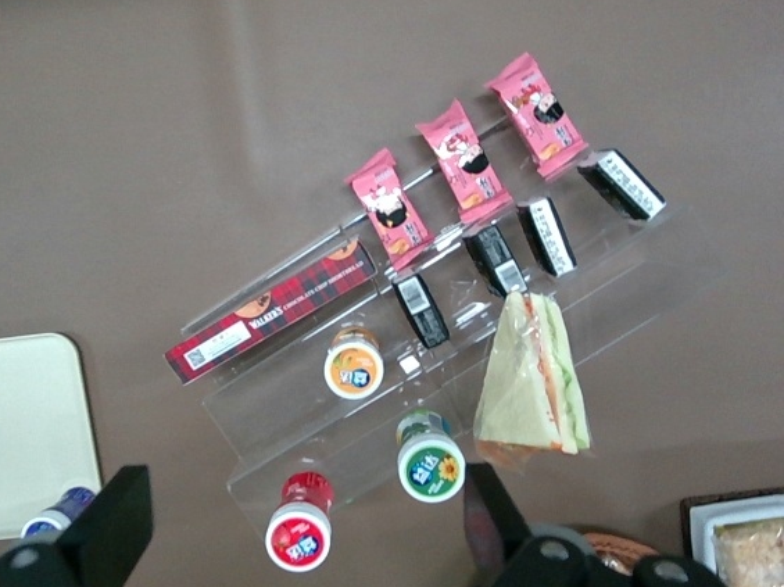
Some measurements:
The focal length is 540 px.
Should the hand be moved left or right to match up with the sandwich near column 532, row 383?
right

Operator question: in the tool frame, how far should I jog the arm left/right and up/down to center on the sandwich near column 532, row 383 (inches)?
right: 6.2 in / down: 2.4 in

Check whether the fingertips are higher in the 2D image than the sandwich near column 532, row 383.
no

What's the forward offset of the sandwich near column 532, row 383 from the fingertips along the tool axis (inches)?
roughly 10.6 in

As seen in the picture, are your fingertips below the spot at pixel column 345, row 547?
no

